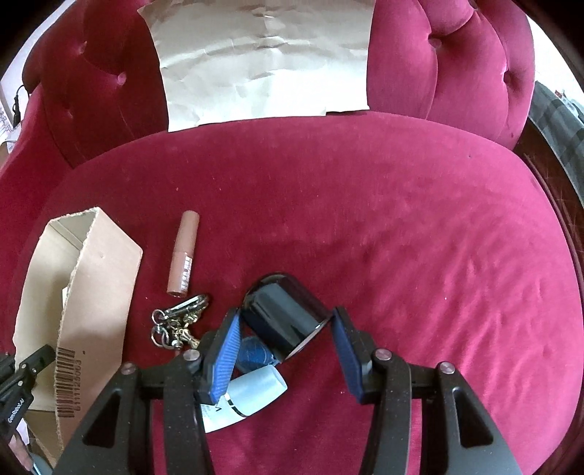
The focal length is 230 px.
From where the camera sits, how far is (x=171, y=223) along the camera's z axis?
0.192 meters

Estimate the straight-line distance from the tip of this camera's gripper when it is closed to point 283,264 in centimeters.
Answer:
4.6

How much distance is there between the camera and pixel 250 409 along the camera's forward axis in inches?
4.21

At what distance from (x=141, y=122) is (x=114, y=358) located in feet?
1.264

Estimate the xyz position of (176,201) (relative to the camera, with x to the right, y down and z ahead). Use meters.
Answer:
(-0.114, -0.053, 0.204)

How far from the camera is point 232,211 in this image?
0.191 meters

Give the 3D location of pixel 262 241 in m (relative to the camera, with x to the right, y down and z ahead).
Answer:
(-0.020, -0.010, 0.174)

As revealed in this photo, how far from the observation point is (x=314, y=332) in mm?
99

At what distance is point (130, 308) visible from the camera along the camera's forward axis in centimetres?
15.6

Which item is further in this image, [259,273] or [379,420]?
[259,273]

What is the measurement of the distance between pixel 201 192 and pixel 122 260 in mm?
101

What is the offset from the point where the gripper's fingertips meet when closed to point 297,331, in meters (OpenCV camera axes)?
(0.003, -0.002, -0.032)

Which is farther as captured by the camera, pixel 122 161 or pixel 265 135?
pixel 122 161

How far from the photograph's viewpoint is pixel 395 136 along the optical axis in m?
0.229

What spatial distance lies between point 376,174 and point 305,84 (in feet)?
0.574

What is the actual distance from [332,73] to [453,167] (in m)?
0.203

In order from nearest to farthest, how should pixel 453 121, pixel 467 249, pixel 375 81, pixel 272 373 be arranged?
pixel 272 373 < pixel 467 249 < pixel 375 81 < pixel 453 121

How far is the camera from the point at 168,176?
0.226m

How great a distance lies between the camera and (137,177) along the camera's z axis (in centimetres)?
23.6

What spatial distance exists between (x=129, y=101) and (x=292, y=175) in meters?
0.353

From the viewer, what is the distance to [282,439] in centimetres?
11.0

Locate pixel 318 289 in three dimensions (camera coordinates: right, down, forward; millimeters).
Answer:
(21, 25, 154)

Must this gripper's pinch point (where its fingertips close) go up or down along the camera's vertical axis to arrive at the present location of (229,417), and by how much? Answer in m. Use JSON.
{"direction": "down", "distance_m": 0.060}

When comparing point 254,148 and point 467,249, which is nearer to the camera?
point 467,249

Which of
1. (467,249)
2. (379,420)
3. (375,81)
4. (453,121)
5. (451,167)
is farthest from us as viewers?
(453,121)

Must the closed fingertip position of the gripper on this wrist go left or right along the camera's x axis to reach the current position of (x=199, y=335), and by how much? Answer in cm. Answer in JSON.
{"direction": "left", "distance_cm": 6.5}
